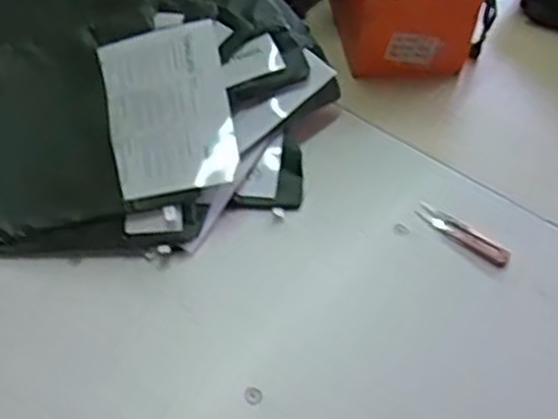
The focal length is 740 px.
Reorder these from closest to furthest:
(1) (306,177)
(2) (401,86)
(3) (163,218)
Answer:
1. (3) (163,218)
2. (1) (306,177)
3. (2) (401,86)

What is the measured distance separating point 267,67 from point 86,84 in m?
0.20

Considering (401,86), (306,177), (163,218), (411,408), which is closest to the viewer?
(411,408)

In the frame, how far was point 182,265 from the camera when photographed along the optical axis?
719 mm

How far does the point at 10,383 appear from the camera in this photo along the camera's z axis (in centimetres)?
62.1

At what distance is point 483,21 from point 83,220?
565 millimetres

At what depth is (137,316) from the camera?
0.67 metres

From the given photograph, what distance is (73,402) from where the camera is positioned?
2.020 ft

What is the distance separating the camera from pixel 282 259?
74.5cm

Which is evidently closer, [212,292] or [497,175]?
[212,292]

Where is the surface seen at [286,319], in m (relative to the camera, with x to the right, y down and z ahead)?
(0.007, 0.102, 0.700)

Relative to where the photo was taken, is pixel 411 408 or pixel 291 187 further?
pixel 291 187

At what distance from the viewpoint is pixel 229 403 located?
634mm

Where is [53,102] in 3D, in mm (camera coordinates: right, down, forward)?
(-247, -117, 805)

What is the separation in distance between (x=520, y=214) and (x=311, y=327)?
0.28m

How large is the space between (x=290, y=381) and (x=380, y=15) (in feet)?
1.49

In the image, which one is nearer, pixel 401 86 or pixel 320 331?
pixel 320 331

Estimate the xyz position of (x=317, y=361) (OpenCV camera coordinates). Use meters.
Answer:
(0.035, 0.137, 0.675)

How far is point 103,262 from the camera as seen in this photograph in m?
0.71

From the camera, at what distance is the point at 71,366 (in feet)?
2.07

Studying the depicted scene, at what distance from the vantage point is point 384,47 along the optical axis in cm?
91.8

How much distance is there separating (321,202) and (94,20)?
0.34 meters

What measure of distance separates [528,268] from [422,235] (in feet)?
0.36
